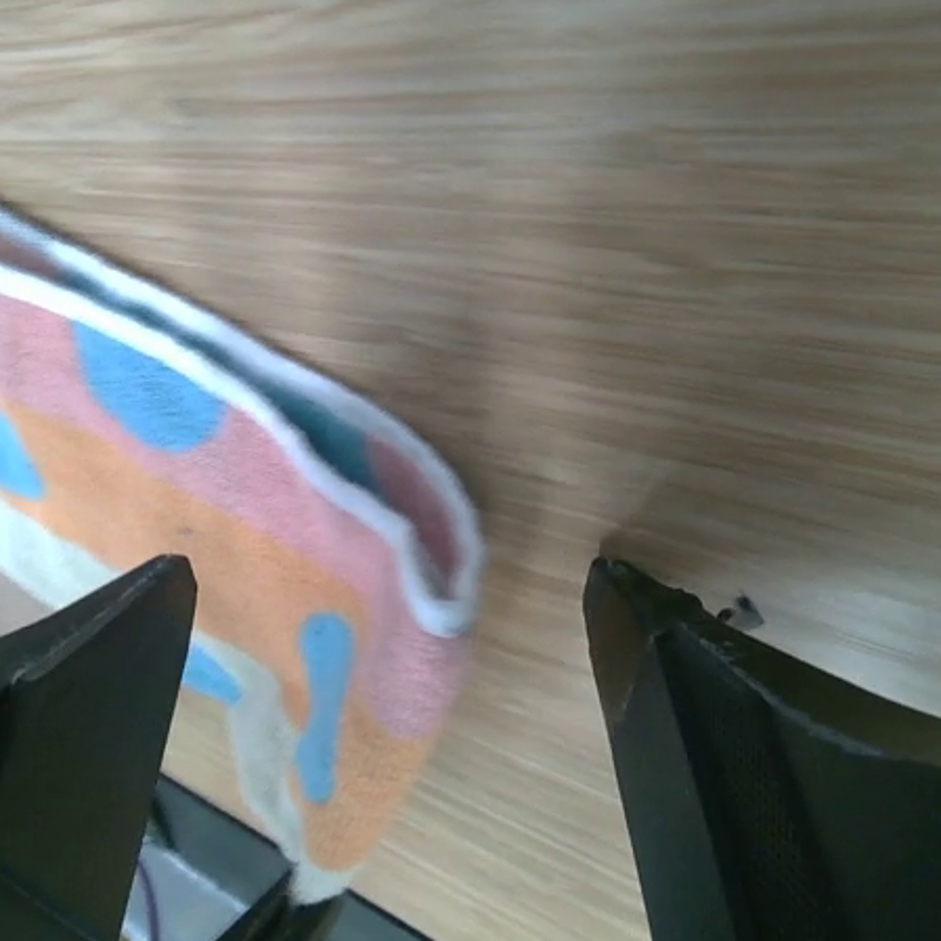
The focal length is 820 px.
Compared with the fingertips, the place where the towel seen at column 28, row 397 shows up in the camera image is higher.
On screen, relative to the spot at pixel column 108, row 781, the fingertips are higher.
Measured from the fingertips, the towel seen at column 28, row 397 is 12cm away.
